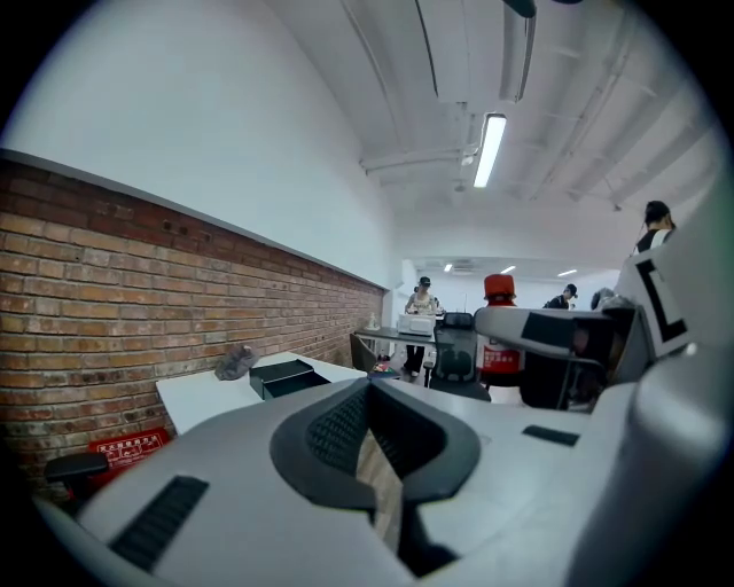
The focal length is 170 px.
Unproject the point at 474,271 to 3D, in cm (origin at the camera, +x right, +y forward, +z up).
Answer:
(329.6, 476.9, 69.6)

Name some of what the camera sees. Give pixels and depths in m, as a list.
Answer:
- box (287, 374): 0.633 m

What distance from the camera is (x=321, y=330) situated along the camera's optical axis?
152.4 centimetres

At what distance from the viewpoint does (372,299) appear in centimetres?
277.7

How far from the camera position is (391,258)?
3.327 meters

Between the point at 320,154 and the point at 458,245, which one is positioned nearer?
the point at 320,154

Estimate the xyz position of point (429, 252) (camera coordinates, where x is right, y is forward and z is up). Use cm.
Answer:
(121.0, 315.7, 78.9)

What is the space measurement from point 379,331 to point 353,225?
4.693ft

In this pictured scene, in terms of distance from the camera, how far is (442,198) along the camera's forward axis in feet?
9.674

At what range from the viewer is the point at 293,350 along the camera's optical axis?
118.7 centimetres

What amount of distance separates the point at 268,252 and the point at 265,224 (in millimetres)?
229

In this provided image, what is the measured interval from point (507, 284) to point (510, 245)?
368.4 cm

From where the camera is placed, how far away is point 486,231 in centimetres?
278.8

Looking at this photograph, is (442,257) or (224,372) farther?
(442,257)

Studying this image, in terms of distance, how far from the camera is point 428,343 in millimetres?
1904

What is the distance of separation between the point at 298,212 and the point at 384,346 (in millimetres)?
2980

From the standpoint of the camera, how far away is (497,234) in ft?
8.915

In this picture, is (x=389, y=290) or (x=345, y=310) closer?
(x=345, y=310)
